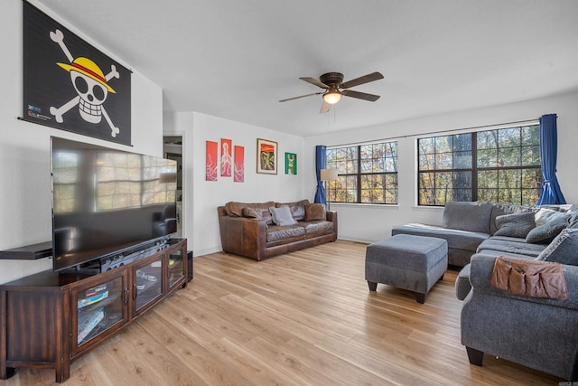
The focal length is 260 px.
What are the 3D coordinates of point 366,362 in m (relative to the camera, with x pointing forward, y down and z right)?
(1.71, 1.13, 0.51)

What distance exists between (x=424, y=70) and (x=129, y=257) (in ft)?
11.6

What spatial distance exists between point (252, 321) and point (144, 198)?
1.53 meters

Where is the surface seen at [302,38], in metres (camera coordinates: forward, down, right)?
(2.27, -1.36, 0.12)

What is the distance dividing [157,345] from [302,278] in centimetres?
182

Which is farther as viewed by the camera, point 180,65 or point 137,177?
point 180,65

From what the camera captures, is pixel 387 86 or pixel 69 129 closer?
pixel 69 129

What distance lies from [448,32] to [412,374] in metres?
2.64

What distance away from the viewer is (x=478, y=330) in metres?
1.62

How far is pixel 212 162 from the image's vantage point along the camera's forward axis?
4695mm

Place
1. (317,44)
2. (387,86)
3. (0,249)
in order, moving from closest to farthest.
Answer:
(0,249)
(317,44)
(387,86)

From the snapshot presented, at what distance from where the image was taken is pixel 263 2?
6.05 ft

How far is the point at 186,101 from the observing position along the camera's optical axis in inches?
155

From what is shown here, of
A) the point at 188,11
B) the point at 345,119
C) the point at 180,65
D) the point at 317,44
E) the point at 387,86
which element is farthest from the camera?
the point at 345,119

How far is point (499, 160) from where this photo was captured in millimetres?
4328

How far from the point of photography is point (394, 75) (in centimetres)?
303

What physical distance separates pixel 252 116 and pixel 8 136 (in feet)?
11.2

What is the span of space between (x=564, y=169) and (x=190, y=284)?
17.7 feet

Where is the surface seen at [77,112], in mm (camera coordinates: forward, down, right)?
(2166, -676, -1782)

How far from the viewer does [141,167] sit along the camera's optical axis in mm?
2408

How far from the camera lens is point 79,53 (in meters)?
2.19

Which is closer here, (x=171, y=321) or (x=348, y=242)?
(x=171, y=321)

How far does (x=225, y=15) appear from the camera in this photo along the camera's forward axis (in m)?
2.00
